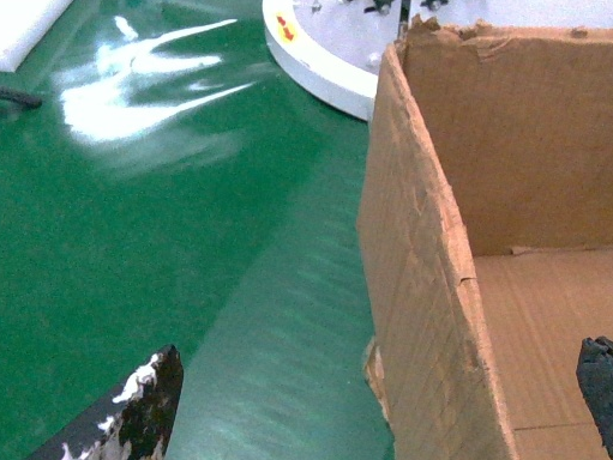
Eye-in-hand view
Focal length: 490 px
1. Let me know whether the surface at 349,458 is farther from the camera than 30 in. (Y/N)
N
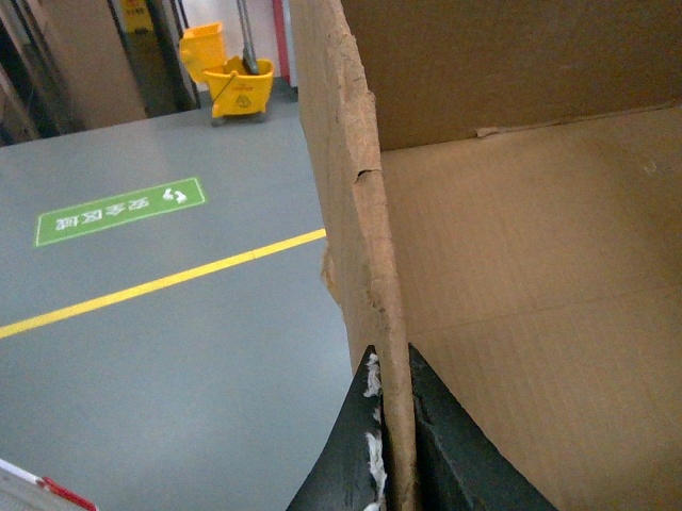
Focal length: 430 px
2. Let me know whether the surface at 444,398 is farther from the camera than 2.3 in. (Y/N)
Y
